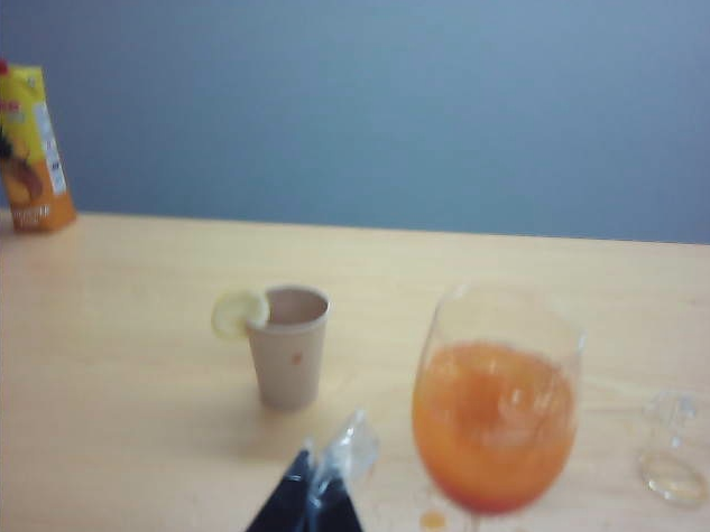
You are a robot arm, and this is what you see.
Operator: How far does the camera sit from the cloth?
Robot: This photo doesn't show any cloth.
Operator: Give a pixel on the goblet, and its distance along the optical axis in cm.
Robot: (497, 407), 22.6 cm
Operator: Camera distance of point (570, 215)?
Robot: Point (570, 215) sits about 89.7 cm away.
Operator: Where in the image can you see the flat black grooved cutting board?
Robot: I don't see the flat black grooved cutting board anywhere in the frame.
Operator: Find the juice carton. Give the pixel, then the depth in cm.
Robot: (31, 149), 74.5 cm
